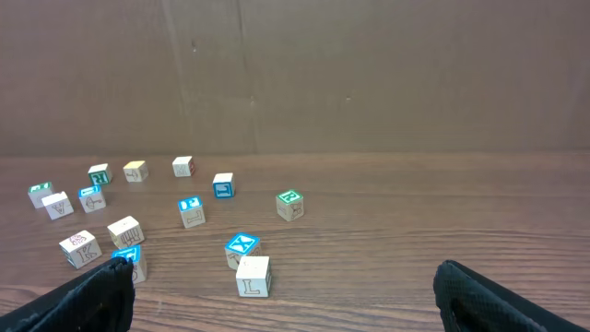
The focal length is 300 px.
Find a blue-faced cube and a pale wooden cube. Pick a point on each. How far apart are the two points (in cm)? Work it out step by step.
Blue-faced cube: at (242, 245), depth ~ 33.7 cm
Pale wooden cube: at (80, 248), depth ~ 35.9 cm
Gap across the image ~ 20.1 cm
Depth gap = 35.9 - 33.7 = 2.2 cm
Straight-line distance = sqrt(gap across the image**2 + depth gap**2) = sqrt(20.1**2 + 2.2**2) = 20.2 cm
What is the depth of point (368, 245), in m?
0.37
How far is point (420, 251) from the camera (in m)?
0.35
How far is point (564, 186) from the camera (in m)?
0.46
